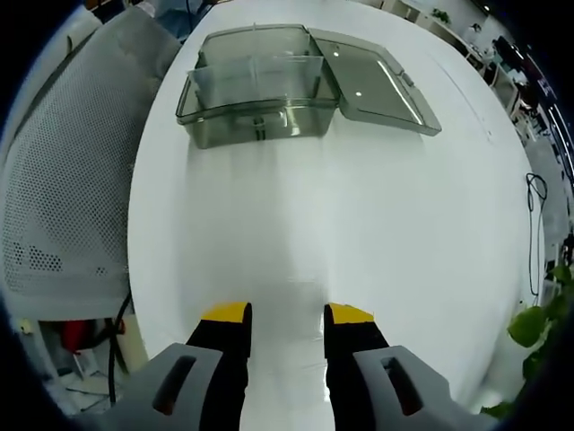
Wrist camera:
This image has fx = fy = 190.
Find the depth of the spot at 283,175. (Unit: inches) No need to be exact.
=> 6 inches
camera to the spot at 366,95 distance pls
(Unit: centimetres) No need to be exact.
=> 14 centimetres
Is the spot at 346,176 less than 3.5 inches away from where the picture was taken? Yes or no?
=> No
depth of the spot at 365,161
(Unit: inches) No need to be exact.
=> 6 inches
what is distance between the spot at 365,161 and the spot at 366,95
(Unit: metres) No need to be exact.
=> 0.07 metres
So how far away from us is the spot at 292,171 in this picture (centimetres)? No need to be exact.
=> 14 centimetres
